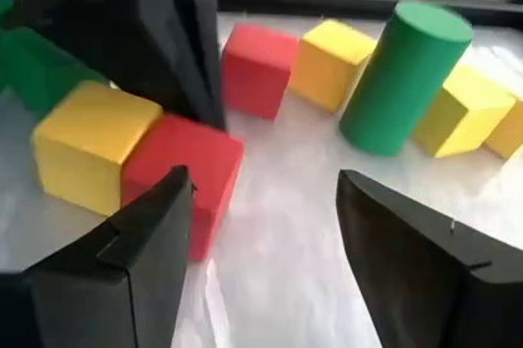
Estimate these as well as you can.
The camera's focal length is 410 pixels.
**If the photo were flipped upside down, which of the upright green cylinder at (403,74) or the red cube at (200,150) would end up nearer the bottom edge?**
The upright green cylinder

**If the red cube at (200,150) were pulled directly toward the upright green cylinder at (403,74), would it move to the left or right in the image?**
Right

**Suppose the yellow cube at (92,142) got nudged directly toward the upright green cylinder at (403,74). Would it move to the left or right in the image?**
Right

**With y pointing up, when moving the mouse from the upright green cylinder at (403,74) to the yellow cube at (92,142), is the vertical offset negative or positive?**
Negative

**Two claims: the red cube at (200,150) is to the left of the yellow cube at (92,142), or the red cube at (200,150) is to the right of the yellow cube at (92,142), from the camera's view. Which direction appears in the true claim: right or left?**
Right

